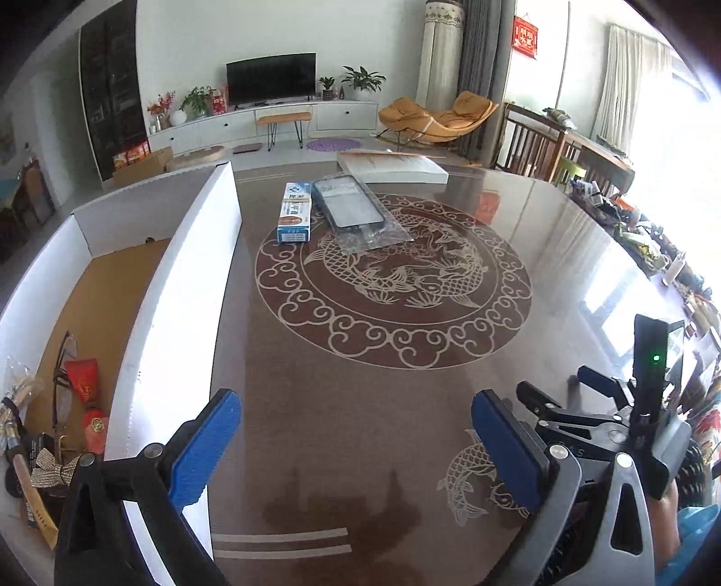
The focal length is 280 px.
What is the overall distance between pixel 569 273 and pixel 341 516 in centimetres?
46.3

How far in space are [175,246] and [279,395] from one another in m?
0.144

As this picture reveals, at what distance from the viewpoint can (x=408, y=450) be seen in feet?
0.624

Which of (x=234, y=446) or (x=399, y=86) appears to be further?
(x=399, y=86)

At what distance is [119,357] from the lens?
215 millimetres

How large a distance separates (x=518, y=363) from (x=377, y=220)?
258 millimetres

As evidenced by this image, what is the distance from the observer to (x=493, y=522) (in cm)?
14.7

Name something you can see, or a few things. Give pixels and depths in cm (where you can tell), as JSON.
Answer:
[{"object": "gold bottle", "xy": [12, 432]}, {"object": "red tube", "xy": [84, 388]}, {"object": "flat white carton", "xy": [392, 169], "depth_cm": 48.4}, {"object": "brown glass table", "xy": [361, 383]}, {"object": "blue-and-white toothpaste box", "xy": [295, 214], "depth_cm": 35.1}, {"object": "sparkly bow", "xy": [52, 469]}]

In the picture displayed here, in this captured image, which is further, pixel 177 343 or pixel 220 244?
pixel 220 244

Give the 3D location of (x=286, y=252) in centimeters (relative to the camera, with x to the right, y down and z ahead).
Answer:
(-8.4, -7.6, 33.6)

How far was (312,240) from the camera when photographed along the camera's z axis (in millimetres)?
354

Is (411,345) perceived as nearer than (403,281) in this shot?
Yes

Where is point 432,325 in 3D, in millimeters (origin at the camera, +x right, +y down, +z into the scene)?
(79, 12, 270)

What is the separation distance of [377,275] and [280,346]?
0.449ft

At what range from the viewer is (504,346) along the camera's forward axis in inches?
10.08

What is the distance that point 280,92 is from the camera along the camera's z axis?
207.2cm

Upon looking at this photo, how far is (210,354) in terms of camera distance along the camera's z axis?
22.4 centimetres

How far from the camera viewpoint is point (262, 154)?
2.081 meters
